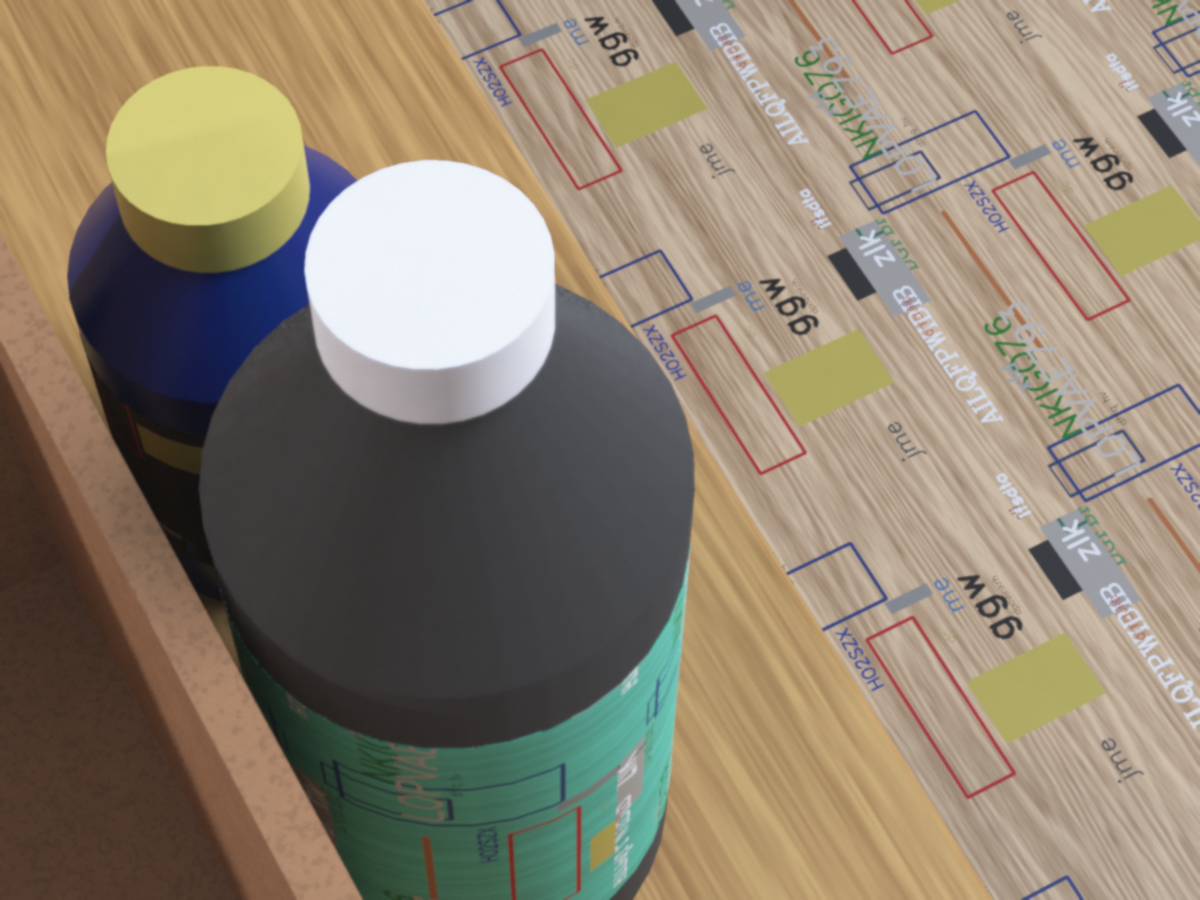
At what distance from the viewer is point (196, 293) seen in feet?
1.327

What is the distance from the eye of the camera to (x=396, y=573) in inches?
13.07

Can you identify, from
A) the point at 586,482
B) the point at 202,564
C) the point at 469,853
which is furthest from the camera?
the point at 202,564

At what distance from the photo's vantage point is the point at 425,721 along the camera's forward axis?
13.69 inches

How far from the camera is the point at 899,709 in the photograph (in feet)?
3.973

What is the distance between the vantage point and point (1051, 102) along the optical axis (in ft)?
4.540

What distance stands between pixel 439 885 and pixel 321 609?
0.267 feet

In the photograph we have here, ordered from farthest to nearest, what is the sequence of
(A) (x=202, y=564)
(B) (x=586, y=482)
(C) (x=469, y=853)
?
(A) (x=202, y=564) > (C) (x=469, y=853) > (B) (x=586, y=482)

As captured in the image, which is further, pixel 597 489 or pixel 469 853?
pixel 469 853

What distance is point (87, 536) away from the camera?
385 millimetres

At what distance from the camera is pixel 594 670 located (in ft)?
1.146

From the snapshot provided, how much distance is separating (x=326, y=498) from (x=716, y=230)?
102.2 cm

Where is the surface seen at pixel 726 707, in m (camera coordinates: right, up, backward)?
(0.023, -0.047, -0.471)

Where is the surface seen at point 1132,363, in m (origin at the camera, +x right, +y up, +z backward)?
(0.268, 0.044, -1.305)

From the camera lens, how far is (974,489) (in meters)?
1.268

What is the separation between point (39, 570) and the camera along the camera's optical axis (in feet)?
1.570

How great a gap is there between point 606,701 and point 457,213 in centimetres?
8.1

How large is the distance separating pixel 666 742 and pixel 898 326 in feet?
3.013

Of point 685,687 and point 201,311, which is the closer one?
point 201,311

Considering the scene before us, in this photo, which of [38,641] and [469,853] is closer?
[469,853]

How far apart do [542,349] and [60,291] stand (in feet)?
0.724

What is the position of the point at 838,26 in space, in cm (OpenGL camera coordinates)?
(13.0, 23.0, -140.7)

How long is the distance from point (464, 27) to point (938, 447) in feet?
1.162
